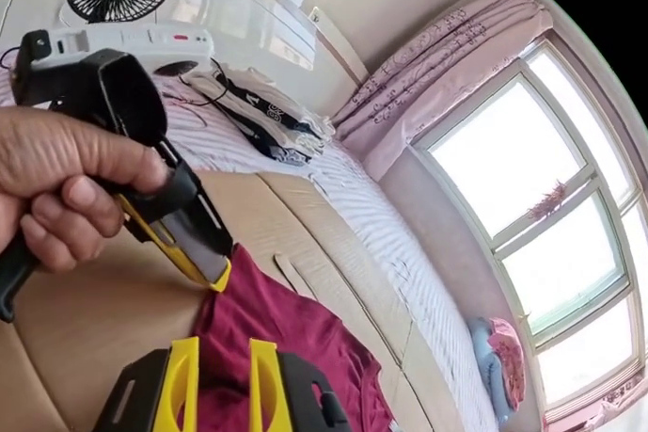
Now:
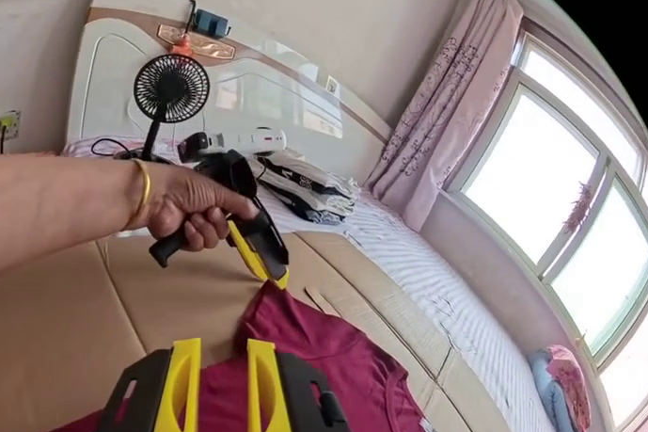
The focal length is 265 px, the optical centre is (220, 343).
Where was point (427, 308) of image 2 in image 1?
[388, 272]
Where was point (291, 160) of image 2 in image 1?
[259, 84]
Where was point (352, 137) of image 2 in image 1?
[324, 72]
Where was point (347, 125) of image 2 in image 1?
[322, 59]
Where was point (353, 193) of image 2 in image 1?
[325, 134]
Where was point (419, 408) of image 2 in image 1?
[388, 406]
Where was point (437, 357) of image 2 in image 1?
[401, 335]
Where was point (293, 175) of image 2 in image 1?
[260, 102]
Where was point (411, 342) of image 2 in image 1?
[380, 321]
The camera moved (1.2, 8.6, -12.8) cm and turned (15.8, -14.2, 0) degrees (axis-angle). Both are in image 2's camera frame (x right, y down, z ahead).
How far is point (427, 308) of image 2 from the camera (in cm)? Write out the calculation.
Same point in image 1: (388, 272)
Lens distortion: too large to triangulate
Estimated depth ≈ 80.7 cm
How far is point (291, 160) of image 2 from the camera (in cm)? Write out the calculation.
Same point in image 1: (259, 84)
Lens distortion: too large to triangulate
Estimated depth ≈ 81.0 cm
